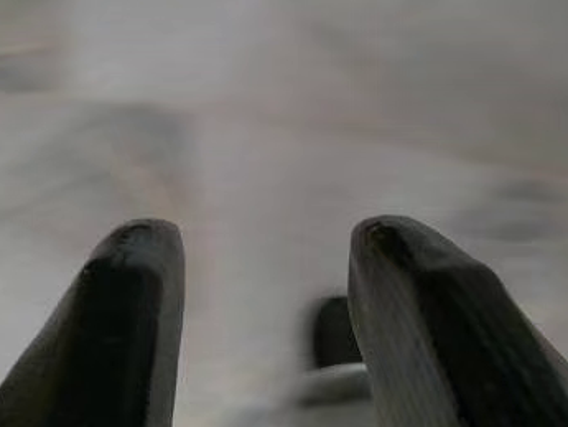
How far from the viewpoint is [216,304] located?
2.086 ft

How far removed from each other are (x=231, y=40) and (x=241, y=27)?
18 mm

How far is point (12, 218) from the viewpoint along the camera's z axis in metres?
0.700

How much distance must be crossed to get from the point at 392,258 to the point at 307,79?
2.071 ft

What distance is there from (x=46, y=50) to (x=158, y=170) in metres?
0.194

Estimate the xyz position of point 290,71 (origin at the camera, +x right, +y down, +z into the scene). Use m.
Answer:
(0.005, -0.149, 0.700)

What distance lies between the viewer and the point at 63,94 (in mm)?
709

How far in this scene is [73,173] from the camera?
2.287ft

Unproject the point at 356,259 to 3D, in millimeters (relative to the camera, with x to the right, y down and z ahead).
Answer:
(11, 7, 106)

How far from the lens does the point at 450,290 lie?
7.3 cm

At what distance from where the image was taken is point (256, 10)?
71.0 centimetres

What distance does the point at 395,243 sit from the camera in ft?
0.281

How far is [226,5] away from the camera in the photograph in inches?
28.01

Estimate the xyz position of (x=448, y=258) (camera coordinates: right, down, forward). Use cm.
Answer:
(1.9, 0.5, 8.0)

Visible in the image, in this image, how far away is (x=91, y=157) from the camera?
27.44 inches
